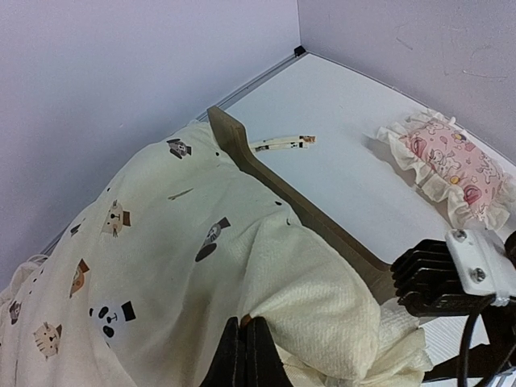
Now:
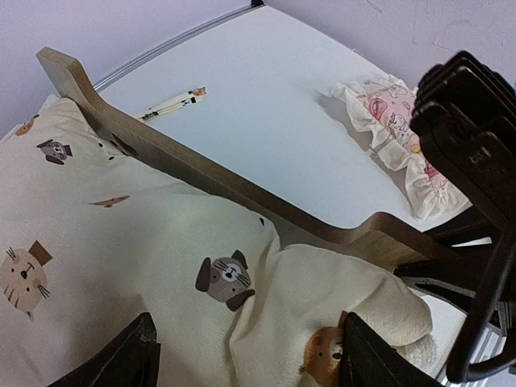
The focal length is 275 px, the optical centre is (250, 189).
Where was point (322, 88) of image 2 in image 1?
[368, 131]
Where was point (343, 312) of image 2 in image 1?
moved
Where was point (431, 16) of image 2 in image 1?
[457, 47]
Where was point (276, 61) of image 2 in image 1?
[325, 110]
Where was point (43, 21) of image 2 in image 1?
[113, 92]
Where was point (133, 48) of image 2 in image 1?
[194, 108]
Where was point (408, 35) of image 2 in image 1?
[439, 67]
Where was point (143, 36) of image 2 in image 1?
[203, 97]
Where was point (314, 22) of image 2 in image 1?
[354, 65]
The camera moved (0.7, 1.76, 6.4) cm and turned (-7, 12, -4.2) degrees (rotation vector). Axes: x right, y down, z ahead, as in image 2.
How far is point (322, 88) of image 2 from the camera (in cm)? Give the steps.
In image 1: (368, 131)
Lens distortion: too large to triangulate
Estimated depth ~ 45.1 cm
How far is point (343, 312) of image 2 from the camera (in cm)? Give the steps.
In image 1: it moved, so can't triangulate
Estimated depth ~ 9.1 cm
